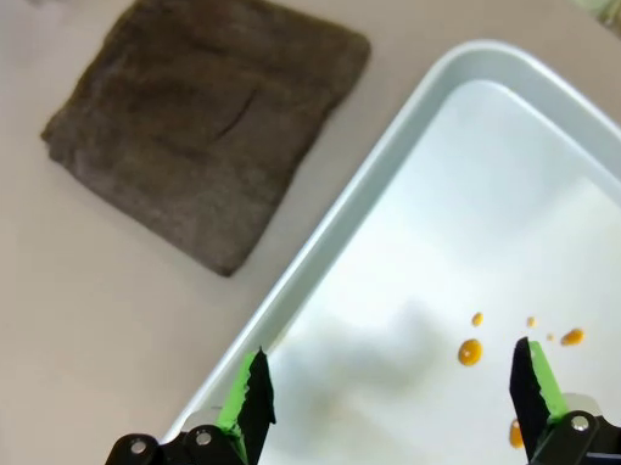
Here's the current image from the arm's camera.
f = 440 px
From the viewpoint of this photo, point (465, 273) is 0.242 m away.
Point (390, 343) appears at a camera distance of 0.237 m.
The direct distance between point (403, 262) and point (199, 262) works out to 0.113 m.
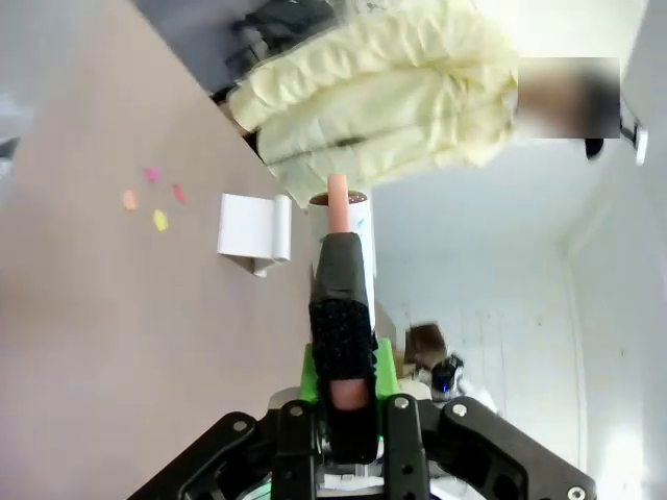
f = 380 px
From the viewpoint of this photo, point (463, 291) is 3.975 m away.
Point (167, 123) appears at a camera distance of 0.452 m.
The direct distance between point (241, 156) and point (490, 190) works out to 2.962 m.
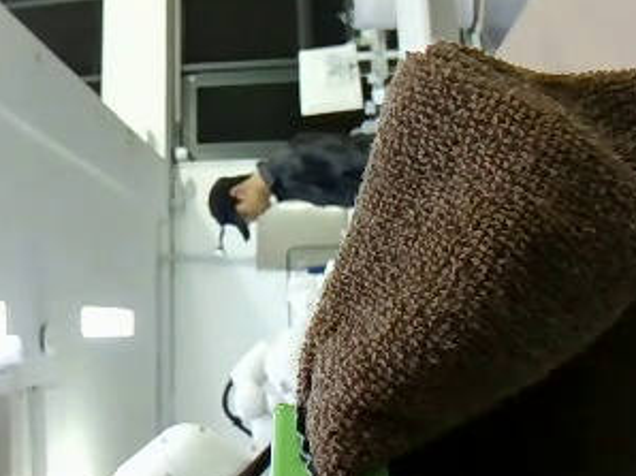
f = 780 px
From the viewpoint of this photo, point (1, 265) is 3.254 m away.
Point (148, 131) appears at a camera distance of 5.993 m.
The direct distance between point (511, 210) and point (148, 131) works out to 6.098 m.
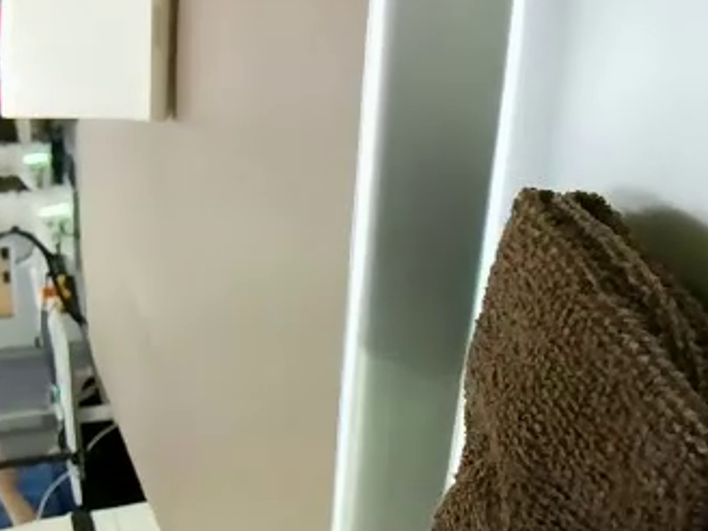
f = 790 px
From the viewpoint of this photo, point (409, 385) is 0.184 m away.
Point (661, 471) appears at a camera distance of 0.091 m.
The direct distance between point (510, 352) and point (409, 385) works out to 0.073 m.
